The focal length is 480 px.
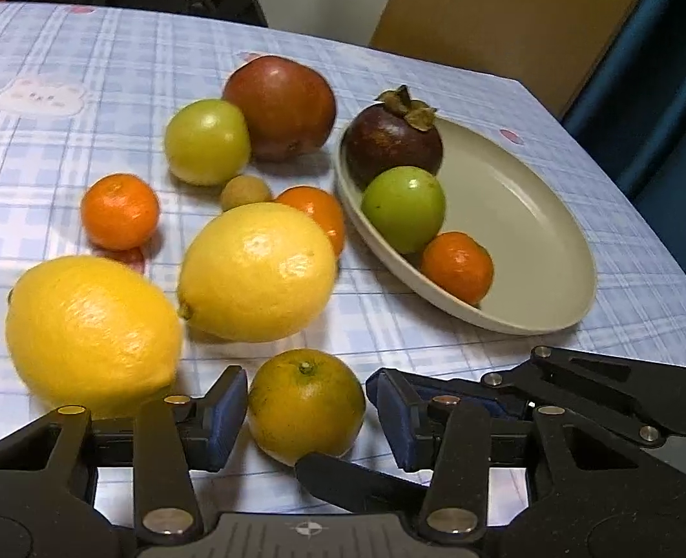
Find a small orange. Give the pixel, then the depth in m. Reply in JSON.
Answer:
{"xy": [458, 266], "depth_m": 0.242}

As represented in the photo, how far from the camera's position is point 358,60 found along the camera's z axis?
468 mm

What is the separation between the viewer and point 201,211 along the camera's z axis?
0.247 meters

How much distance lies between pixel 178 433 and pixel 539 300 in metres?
0.266

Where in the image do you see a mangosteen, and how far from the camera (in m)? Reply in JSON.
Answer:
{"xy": [393, 138], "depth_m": 0.272}

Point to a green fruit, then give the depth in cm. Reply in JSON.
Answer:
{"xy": [207, 141], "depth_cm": 23.0}

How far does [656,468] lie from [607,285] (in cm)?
34.2

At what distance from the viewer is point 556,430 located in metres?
0.088

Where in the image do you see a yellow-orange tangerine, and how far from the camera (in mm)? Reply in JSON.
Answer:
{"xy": [306, 403], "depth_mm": 149}

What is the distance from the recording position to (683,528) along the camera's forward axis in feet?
0.169

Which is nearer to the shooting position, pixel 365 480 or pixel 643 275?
pixel 365 480

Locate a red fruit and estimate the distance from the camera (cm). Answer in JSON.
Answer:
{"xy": [280, 106], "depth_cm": 25.8}

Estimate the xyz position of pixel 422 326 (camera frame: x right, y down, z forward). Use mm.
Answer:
(43, 25, 256)

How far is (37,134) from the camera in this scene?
0.777 ft

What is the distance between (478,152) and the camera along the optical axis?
1.232 ft

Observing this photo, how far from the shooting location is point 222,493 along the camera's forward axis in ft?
0.532

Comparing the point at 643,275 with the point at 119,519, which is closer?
the point at 119,519

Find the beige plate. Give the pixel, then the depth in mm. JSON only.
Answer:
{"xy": [532, 216], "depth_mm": 361}

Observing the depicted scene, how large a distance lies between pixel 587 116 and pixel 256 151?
0.612 meters

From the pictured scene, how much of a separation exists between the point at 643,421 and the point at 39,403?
221 millimetres

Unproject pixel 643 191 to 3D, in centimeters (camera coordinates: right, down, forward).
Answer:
(43.7, -12.1, 60.0)

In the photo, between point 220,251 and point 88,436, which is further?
point 220,251

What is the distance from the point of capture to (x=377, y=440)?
200 millimetres
